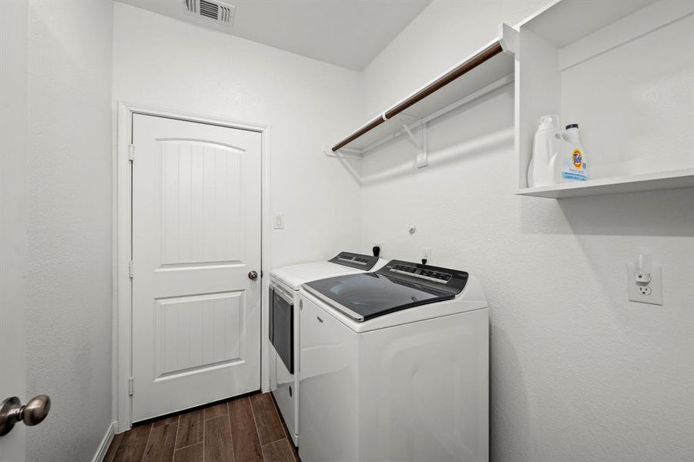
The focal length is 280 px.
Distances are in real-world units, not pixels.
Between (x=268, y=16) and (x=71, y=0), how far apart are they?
1043 mm

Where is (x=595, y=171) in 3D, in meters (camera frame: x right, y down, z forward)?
(0.88, -0.21, 0.98)

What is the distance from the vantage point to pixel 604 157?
3.14 feet

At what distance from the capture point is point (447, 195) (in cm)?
159

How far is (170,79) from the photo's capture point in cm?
189

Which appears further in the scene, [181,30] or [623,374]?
[181,30]

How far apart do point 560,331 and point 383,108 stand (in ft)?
6.00

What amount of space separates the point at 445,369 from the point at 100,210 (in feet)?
6.35

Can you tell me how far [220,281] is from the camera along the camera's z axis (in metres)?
1.99

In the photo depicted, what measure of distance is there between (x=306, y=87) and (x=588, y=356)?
2.45 meters

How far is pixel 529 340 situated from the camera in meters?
1.19

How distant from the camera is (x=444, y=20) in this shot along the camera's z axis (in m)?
1.61

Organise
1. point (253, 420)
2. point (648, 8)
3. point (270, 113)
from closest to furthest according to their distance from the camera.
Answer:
1. point (648, 8)
2. point (253, 420)
3. point (270, 113)

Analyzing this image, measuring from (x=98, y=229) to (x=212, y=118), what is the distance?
1.01 m

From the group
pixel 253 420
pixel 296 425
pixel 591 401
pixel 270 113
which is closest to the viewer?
pixel 591 401

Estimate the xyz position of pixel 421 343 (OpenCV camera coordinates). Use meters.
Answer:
(0.29, 0.43, 1.06)

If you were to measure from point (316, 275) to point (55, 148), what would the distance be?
1.29 metres

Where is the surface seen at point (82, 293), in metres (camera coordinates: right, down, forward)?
(-1.25, 0.30, 1.31)

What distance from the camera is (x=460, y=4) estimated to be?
1.50m

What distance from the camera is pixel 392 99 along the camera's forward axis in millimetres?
2086

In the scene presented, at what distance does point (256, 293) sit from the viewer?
6.90ft

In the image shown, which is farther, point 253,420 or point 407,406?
point 253,420

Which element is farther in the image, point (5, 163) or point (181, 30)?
point (181, 30)
